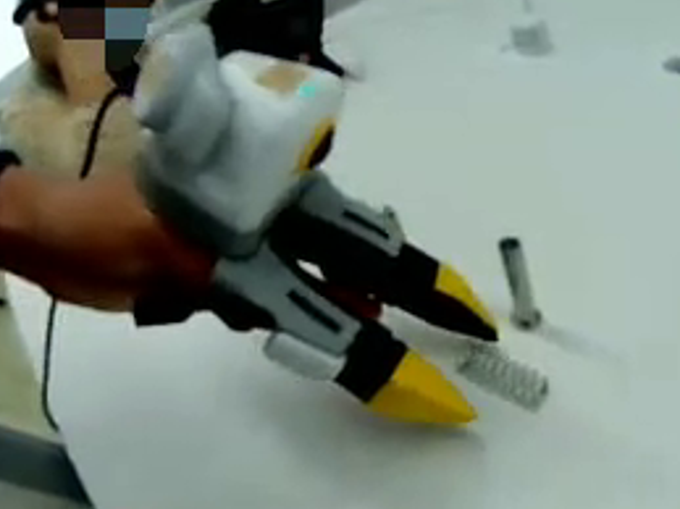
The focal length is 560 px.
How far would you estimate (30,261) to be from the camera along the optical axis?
23.7 centimetres

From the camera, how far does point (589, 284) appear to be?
290 millimetres

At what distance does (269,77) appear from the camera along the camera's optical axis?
7.95 inches

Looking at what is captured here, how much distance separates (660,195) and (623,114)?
11.7 centimetres

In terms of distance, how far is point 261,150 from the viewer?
0.19m

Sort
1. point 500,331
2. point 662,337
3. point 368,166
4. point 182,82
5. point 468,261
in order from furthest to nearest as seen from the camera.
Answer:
point 368,166 > point 468,261 > point 500,331 > point 662,337 > point 182,82

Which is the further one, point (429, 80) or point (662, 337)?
point (429, 80)

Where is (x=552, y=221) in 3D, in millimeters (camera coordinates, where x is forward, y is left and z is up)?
(342, -138, 22)

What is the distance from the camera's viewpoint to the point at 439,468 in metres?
0.24

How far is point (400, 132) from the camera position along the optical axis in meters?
0.51

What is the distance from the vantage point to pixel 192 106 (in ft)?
0.58

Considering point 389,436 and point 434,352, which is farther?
point 434,352

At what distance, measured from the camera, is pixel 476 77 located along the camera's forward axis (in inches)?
21.67

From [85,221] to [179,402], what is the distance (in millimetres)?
164

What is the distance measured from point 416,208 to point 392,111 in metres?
0.19

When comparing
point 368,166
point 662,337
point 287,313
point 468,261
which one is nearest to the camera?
point 287,313

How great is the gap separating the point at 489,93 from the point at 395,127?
99 mm

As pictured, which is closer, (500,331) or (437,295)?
(437,295)

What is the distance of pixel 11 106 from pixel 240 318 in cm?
84.2

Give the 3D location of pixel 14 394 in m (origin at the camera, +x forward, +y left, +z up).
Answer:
(1.863, 1.310, -0.525)

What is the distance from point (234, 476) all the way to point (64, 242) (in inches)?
6.07

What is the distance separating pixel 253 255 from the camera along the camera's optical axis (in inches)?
8.99

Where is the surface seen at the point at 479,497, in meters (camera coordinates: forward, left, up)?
(0.225, -0.060, -0.109)
